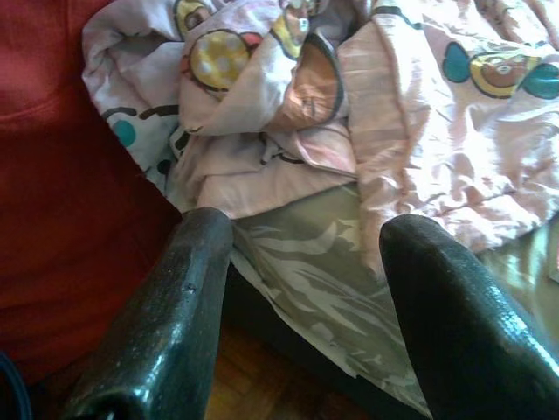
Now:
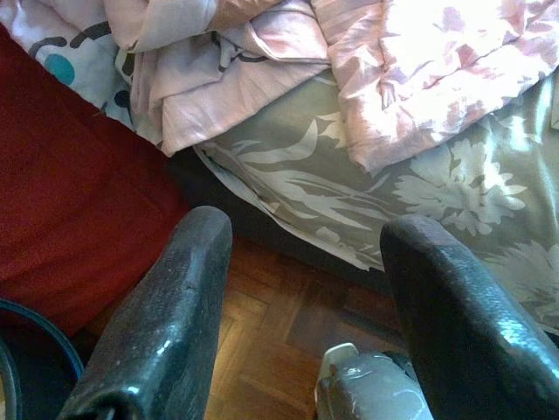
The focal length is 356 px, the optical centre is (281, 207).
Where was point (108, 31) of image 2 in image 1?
[175, 113]
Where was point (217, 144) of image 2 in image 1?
[236, 224]
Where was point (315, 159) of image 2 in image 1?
[328, 257]
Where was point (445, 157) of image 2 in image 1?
hidden
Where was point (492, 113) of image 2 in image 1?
[492, 248]
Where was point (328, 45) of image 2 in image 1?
[358, 162]
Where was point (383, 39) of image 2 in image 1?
[406, 169]
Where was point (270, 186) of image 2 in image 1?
[277, 273]
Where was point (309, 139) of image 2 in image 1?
[326, 238]
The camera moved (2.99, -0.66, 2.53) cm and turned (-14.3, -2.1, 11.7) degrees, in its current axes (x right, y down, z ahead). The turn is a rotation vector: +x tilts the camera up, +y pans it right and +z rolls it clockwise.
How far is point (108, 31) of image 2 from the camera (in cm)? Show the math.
Match in image 1: (175, 113)
Lens distortion: small
With the camera's turn undone = (175, 113) rotated by (14.3, 2.1, -11.7) degrees = (152, 37)
Shift in x = 152 - 108 = 44 px
Pixels from centre = 152 - 281 = -129 px
Depth = (focal length * move right - pixels from centre * move ahead) / shift = (356 * 2.99 - (-129) * 2.53) / 44 = (1064.44 - (-326.37)) / 44 = 1390.81 / 44 = 31.6 cm
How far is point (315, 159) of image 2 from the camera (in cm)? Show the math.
Match in image 1: (328, 257)
Lens distortion: small
With the camera's turn undone = (328, 257) rotated by (14.3, 2.1, -11.7) degrees = (341, 156)
Shift in x = 341 - 315 = 26 px
Pixels from centre = 341 - 281 = 60 px
Depth = (focal length * move right - pixels from centre * move ahead) / shift = (356 * 2.99 - 60 * 2.53) / 26 = (1064.44 - 151.8) / 26 = 912.64 / 26 = 35.1 cm
